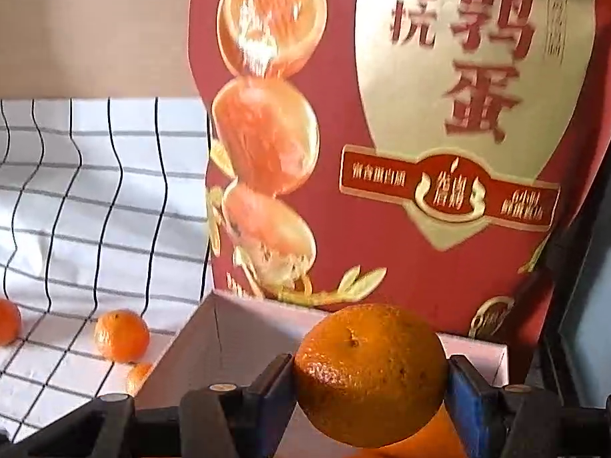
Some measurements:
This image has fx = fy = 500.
### What distance separates the tall red snack bag at (420, 16) from the camera?
About 8.6in

### Which is more close to camera, the little orange at (371, 365) or the small orange at (123, 335)?
The little orange

### What would you say the width of the little orange at (371, 365) is?
About 1.5in

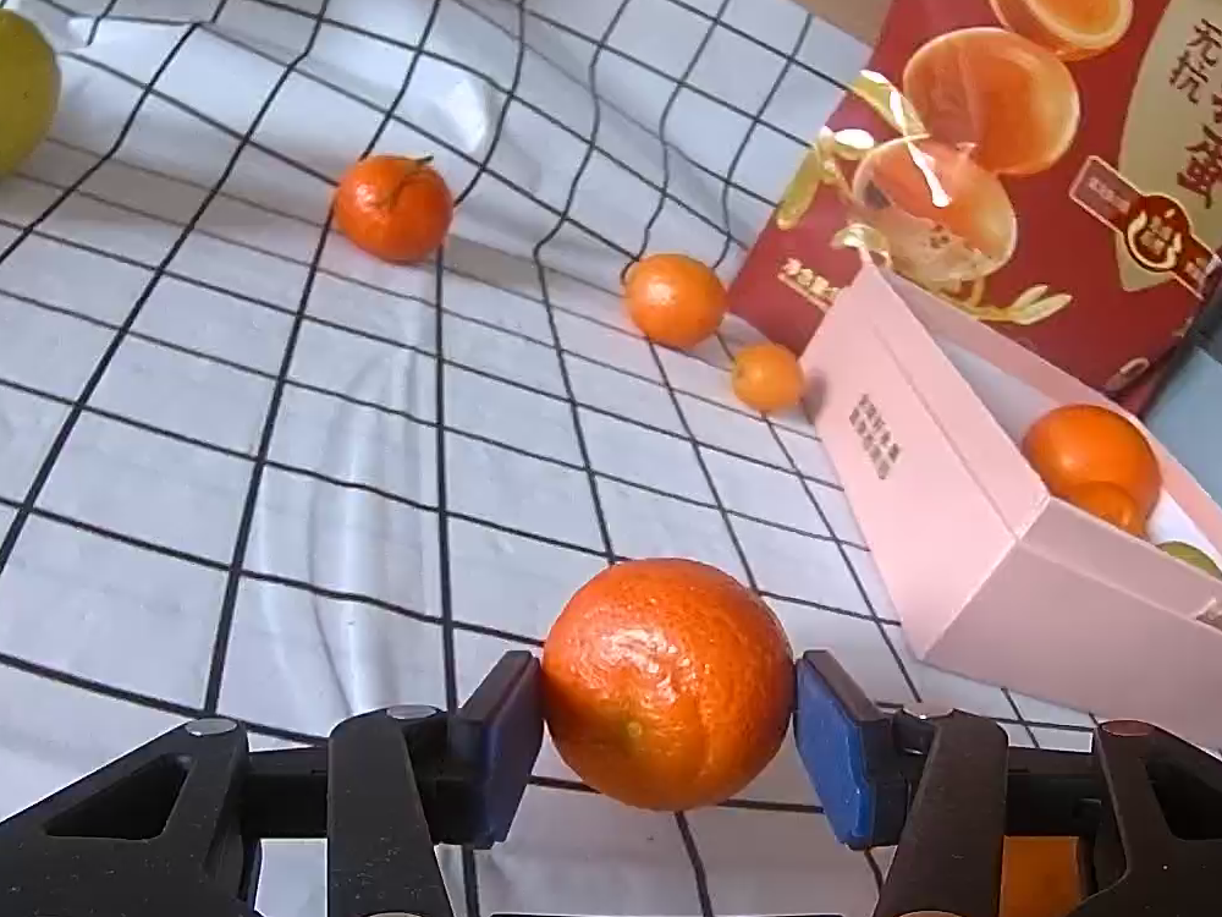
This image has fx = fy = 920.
### What distance separates the checkered cloth at (84, 455) from the camera?
About 6.8in

### Which is more close to camera, the smaller orange at (675, 301) or the pink box at (1014, 588)?
The pink box

### What would you say the width of the smaller orange at (675, 301) is?
About 1.7in

